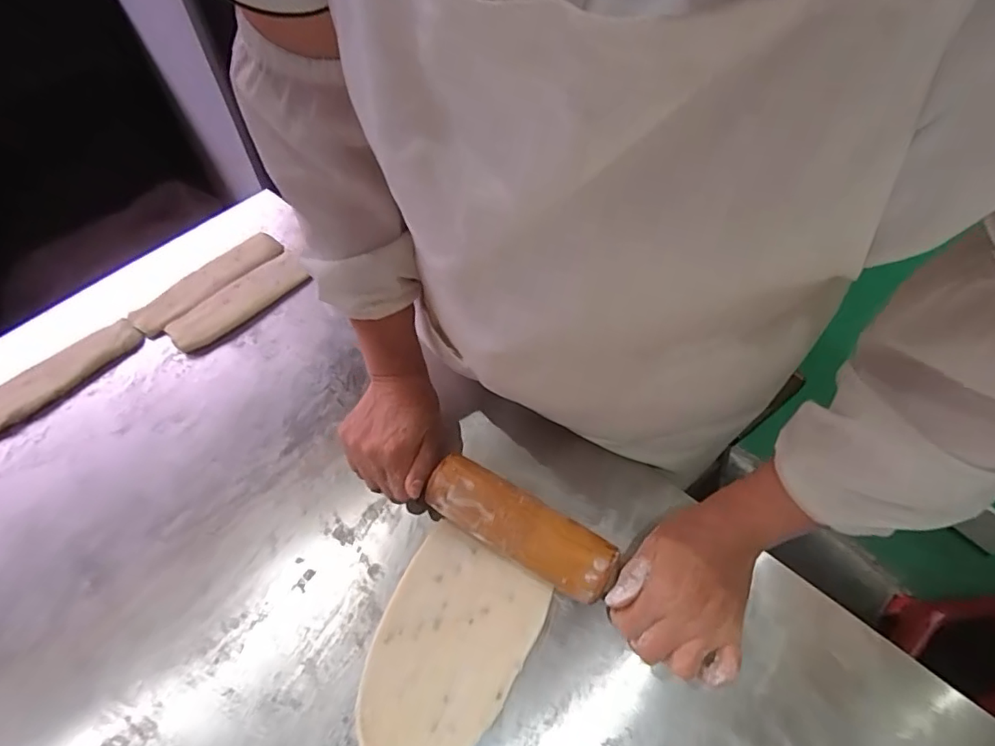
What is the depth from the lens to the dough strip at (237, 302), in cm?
63.7
